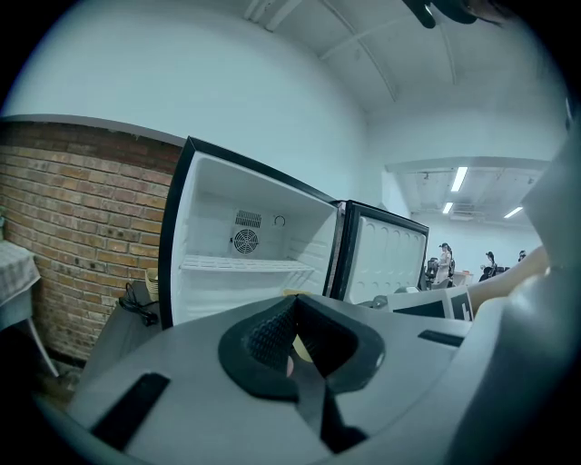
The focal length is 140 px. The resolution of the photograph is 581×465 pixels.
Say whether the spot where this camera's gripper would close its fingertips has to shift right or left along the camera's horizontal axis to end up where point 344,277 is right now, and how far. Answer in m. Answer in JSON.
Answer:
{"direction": "right", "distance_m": 0.143}

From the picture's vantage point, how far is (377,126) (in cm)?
149.9

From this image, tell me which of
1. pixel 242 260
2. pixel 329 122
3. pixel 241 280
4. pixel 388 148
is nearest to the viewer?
pixel 242 260

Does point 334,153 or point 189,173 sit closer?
point 189,173

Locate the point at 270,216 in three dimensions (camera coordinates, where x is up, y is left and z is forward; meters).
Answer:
(0.052, 0.080, 0.509)

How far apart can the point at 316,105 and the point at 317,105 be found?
14mm

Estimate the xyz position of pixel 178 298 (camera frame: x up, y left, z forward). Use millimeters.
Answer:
(-123, 204, 191)

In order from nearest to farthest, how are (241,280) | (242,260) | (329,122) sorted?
1. (242,260)
2. (241,280)
3. (329,122)

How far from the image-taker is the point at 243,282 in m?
0.46

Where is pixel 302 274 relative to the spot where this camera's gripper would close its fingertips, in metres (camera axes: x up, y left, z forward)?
(-0.102, -0.032, 0.356)

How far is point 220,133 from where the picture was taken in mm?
532

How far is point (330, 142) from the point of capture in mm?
1058

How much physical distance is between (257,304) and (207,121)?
78.3 centimetres

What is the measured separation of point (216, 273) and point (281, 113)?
3.202 ft

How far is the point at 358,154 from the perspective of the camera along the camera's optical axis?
1.39m

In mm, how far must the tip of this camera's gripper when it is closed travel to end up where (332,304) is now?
32

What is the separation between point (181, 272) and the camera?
0.693 feet

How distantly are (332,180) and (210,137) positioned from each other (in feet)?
3.08

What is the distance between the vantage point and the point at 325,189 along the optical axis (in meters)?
1.05

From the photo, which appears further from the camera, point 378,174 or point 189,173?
point 378,174

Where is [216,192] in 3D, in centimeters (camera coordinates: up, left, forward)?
(11.2, 22.4, 37.4)

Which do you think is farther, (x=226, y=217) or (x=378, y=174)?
(x=378, y=174)

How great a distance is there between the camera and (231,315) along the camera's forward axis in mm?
72

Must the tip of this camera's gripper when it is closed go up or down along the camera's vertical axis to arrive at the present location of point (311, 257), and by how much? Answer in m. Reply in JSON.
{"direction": "down", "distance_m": 0.037}

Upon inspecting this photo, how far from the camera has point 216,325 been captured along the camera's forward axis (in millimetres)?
61

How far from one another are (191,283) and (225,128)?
69.2cm

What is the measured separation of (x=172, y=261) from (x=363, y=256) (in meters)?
0.45
